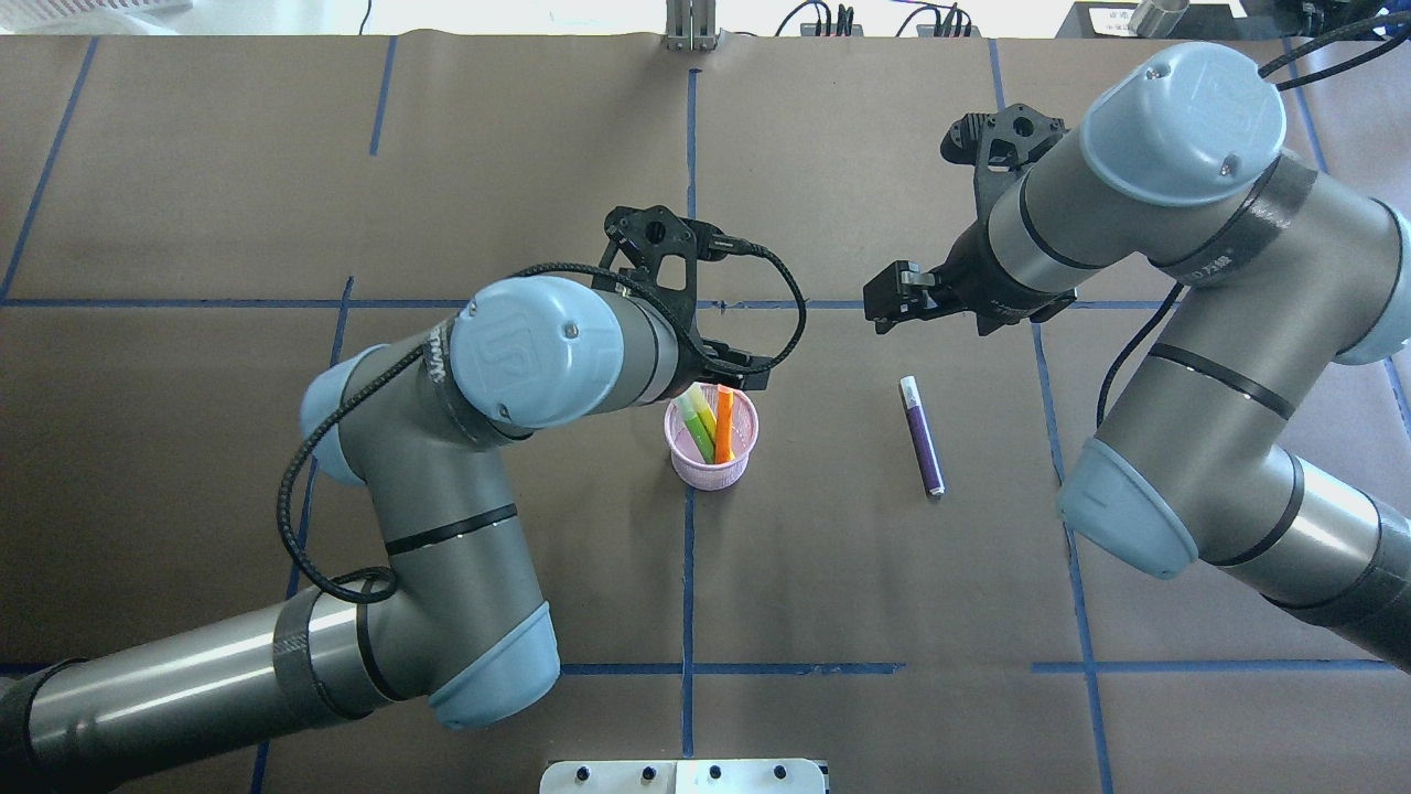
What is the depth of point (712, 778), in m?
0.708
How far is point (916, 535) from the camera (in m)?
0.804
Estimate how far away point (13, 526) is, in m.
0.795
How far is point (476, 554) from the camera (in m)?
0.423
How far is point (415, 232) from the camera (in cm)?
93.0
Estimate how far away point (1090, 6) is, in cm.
111.7
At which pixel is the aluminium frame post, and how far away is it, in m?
(690, 24), 0.992 m
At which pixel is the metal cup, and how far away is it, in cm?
(1152, 19), 107.5 cm
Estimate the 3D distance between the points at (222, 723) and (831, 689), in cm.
51.9
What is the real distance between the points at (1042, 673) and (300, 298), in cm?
90.1
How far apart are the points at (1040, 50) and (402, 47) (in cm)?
85.0
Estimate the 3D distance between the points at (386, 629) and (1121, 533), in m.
0.395
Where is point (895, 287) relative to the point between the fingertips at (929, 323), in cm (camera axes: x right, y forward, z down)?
-5.4, -10.4, -1.7
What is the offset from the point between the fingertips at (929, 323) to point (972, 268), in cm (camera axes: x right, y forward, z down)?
-1.6, -15.3, -2.2
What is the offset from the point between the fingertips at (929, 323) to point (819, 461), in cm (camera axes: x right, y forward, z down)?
-7.1, 16.8, 13.2
